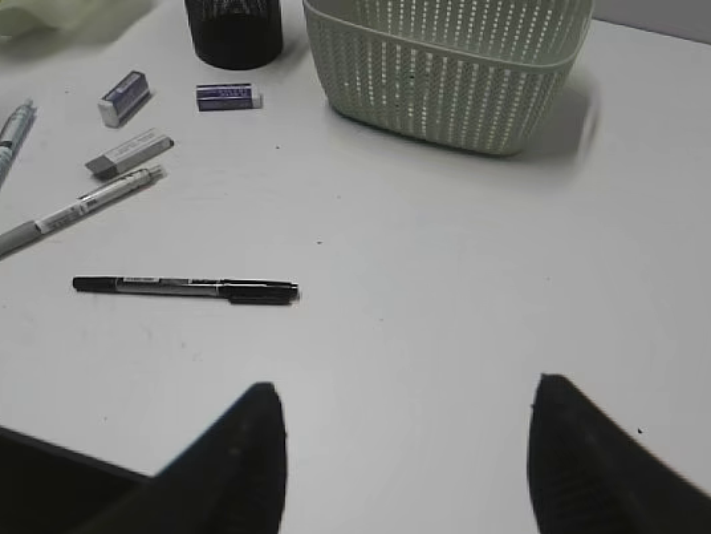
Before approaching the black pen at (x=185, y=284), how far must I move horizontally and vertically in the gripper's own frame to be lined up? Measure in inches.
The gripper should go 5.4 inches left and 3.5 inches down.
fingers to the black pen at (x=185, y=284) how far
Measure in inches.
The black pen at (x=185, y=284) is 12.7 inches away.
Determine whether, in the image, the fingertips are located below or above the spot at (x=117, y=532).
In the image, the fingertips are above the spot at (x=117, y=532).
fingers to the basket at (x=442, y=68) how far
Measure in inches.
The basket at (x=442, y=68) is 14.8 inches away.
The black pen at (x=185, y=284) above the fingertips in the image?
Yes.
